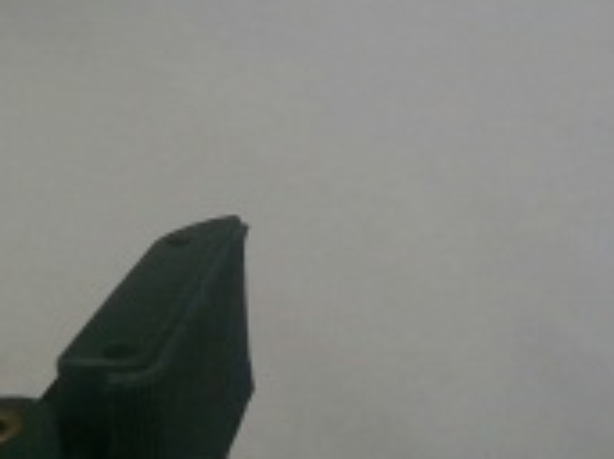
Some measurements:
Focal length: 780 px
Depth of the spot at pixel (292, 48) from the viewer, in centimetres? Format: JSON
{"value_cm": 27}
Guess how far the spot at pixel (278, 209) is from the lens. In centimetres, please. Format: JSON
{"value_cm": 22}
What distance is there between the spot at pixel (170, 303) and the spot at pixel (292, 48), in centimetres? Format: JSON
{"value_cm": 21}
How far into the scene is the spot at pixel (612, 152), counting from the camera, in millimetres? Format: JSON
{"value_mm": 226}
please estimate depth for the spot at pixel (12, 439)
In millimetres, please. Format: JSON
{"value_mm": 66}
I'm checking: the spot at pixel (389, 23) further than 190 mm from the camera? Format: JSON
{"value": true}
